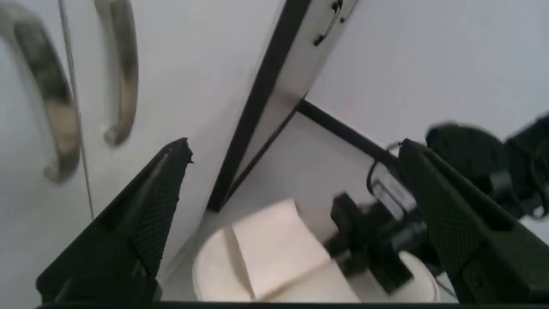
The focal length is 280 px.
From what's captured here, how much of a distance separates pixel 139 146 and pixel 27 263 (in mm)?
127

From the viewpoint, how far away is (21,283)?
205 mm

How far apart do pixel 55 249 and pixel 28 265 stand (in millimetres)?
20

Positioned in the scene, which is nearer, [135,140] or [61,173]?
[61,173]

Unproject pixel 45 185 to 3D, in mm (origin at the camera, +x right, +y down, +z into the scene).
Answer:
(-156, 19, 193)

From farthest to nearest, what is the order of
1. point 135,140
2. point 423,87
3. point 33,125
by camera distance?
point 423,87, point 135,140, point 33,125

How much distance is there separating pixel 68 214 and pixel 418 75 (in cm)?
122.4

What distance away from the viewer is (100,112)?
8.63 inches

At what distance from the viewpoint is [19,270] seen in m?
0.20

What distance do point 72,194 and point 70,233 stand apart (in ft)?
0.13

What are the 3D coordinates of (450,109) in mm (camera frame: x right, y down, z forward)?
(741, -201, 1145)

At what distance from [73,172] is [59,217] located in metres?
0.05

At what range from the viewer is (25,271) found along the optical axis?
0.20 meters

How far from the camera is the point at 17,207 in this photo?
179 mm

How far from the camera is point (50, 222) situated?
20.9 centimetres

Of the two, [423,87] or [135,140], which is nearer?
[135,140]

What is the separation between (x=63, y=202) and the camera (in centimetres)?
21.4

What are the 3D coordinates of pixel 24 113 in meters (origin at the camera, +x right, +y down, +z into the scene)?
(-0.142, -0.025, 0.160)

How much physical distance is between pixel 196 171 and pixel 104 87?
0.27 meters

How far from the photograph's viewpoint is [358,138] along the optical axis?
132.5 centimetres

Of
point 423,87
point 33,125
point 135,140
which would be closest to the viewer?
point 33,125

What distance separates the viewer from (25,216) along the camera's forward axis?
187 millimetres
